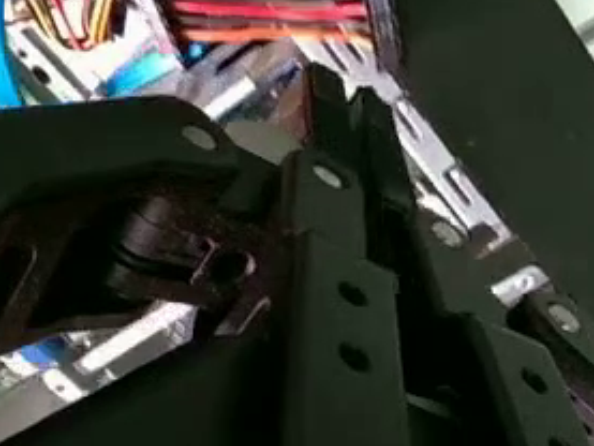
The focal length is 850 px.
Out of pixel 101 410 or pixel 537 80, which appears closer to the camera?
pixel 101 410

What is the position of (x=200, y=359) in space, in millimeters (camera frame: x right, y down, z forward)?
(-10, 14, 86)

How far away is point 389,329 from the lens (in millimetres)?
92

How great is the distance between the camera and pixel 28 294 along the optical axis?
3.89 inches

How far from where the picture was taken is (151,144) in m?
0.108

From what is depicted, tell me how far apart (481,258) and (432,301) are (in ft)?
0.343

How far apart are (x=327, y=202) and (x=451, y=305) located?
2.2cm

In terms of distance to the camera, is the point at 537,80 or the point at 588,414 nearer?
the point at 588,414

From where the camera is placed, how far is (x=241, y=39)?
0.177 metres

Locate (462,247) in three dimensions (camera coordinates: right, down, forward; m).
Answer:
(0.025, 0.004, 0.131)

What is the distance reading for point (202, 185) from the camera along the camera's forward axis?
11.1cm

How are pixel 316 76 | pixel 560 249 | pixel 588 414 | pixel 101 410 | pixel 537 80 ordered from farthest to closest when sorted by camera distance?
1. pixel 560 249
2. pixel 537 80
3. pixel 316 76
4. pixel 588 414
5. pixel 101 410

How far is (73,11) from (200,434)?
237mm

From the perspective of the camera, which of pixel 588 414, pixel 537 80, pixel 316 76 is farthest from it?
pixel 537 80

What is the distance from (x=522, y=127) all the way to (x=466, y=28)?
0.027 metres

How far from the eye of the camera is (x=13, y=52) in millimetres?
355

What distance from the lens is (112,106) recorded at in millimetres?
111

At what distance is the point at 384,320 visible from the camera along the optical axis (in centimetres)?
9.3

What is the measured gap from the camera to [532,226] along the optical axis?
20.2cm

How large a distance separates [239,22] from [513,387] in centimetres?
10.5

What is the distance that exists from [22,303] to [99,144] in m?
0.021

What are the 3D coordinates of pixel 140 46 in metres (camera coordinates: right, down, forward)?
(-0.064, -0.073, 0.345)
